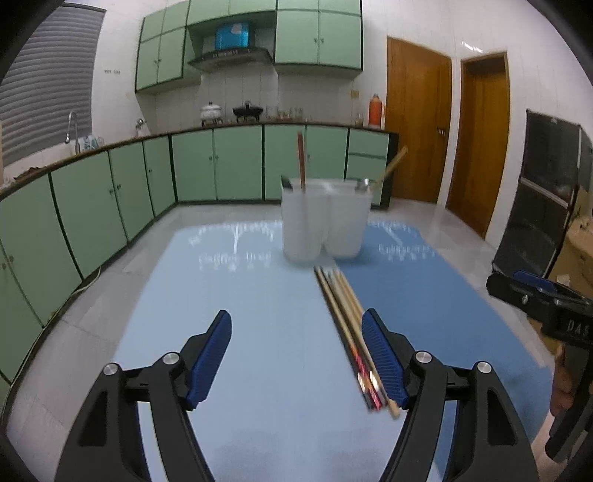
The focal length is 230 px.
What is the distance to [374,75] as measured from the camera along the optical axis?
1.80 metres

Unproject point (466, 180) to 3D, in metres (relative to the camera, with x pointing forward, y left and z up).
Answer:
(2.116, -2.096, 0.878)

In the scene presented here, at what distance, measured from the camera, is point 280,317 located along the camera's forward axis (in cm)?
27.7

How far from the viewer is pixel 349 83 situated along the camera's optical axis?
188.6 centimetres

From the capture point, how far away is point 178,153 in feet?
6.01

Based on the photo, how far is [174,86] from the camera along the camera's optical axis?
176.5cm

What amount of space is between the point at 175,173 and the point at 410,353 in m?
2.39

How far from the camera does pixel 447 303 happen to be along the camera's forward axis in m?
0.29

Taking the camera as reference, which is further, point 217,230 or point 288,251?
point 217,230

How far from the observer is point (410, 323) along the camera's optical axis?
0.27 m

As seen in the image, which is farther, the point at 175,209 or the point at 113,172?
the point at 175,209

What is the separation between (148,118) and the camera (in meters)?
1.91

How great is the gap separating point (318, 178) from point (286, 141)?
1.442 ft

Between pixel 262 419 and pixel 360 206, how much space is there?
322 millimetres

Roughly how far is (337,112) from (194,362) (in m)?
2.56

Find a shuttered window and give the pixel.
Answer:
(48, 81)

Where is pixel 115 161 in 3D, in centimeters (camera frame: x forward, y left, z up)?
(108.5, 122.6, 61.2)

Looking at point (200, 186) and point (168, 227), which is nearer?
point (168, 227)
